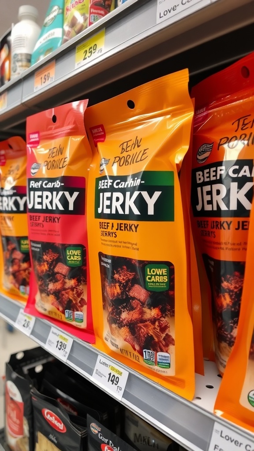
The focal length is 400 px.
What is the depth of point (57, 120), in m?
0.379
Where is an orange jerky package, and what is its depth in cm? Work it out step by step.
Location: (141, 230)
Edges: (136, 88), (147, 376)
Size in the image = sqrt((147 - 136)^2 + (376 - 88)^2) = 288 px
Physical size: about 21.8 cm
Depth = focal length * physical size / size in the image = 400 * 21.8 / 288 = 30.3 cm
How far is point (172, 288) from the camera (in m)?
0.285
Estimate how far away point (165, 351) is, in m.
0.288
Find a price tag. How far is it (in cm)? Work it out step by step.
Location: (110, 376)
Edges: (97, 358), (123, 394)
Size in the image = sqrt((123 - 97)^2 + (394 - 358)^2) = 44 px
Physical size: about 3.4 cm
Depth = focal length * physical size / size in the image = 400 * 3.4 / 44 = 30.9 cm
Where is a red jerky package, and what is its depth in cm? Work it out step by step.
Location: (60, 218)
Edges: (56, 108), (65, 330)
Size in the image = sqrt((65 - 56)^2 + (330 - 108)^2) = 222 px
Physical size: about 21.2 cm
Depth = focal length * physical size / size in the image = 400 * 21.2 / 222 = 38.2 cm
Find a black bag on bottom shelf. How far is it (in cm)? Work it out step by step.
Location: (98, 400)
Edges: (65, 365), (121, 428)
Size in the image = sqrt((121 - 65)^2 + (428 - 365)^2) = 84 px
Physical size: about 8.9 cm
Depth = focal length * physical size / size in the image = 400 * 8.9 / 84 = 42.4 cm
